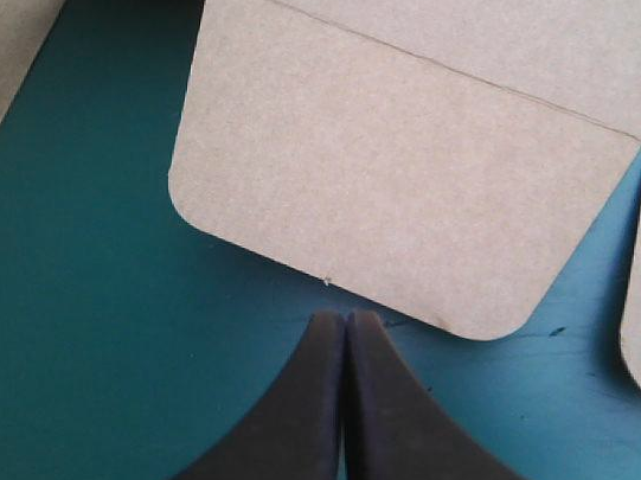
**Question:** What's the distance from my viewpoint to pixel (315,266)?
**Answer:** Approx. 21.4 cm.

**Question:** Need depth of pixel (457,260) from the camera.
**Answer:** Approx. 21.5 cm.

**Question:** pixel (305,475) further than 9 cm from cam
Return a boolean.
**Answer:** False

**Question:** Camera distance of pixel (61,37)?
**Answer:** Approx. 28.0 cm.

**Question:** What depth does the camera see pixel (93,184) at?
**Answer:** Approx. 26.1 cm.

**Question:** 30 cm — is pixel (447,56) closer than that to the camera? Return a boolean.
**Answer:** True

